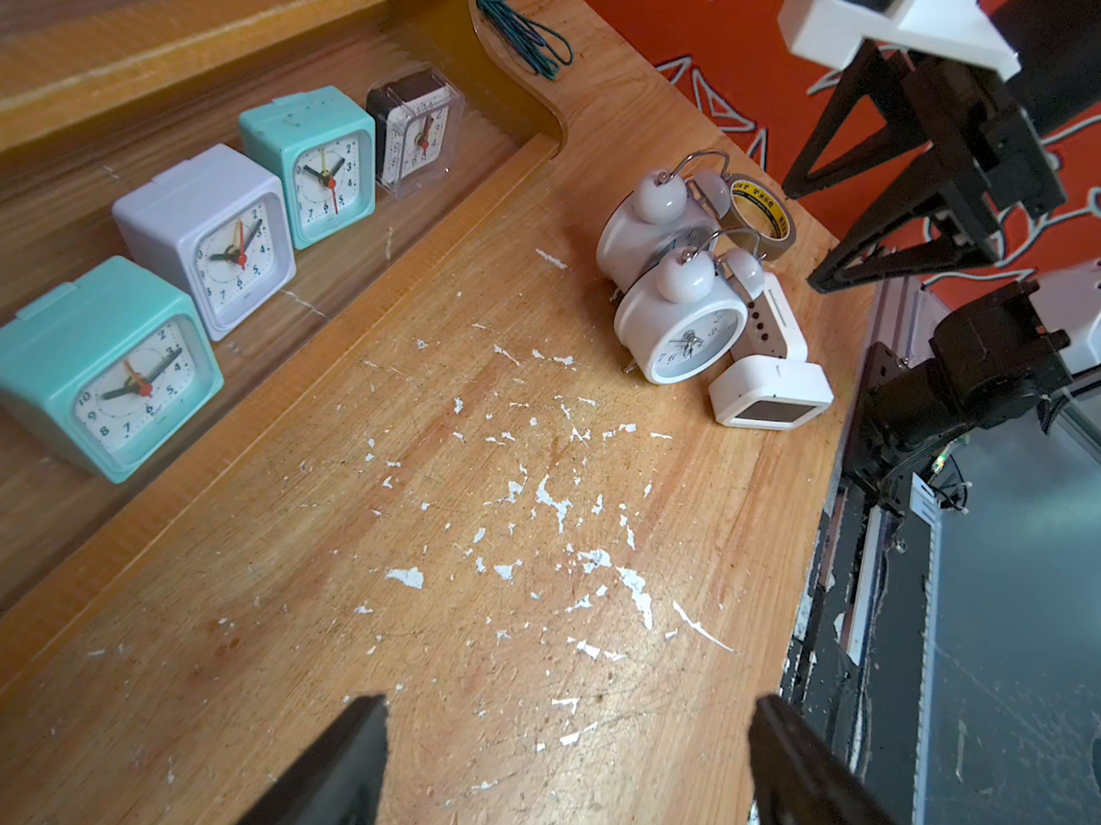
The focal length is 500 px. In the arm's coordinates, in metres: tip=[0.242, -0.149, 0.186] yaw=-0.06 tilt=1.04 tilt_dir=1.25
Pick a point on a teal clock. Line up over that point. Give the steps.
Teal clock: pixel (98, 368)
Going straight down, the gripper lands at: (414, 729)
Offset right in the image ≈ -0.133 m
Offset up in the image ≈ 0.100 m
Image right, in the arm's axes = (cos(yaw), sin(yaw)) = (cos(-0.06), sin(-0.06)) = (0.998, -0.060)
Image up, in the arm's axes = (-sin(yaw), cos(yaw)) = (0.060, 0.998)
Move = offset right × image right + offset up × image up = -0.133 × (0.998, -0.060) + 0.100 × (0.060, 0.998) = (-0.127, 0.108) m
New position = tip + move = (0.242, -0.149) + (-0.127, 0.108) = (0.115, -0.041) m
Distance to move = √((-0.127)² + 0.108²) = 0.167 m
Lined up before the move (within 0.02 m)? 0.167 ≥ 0.02, so no
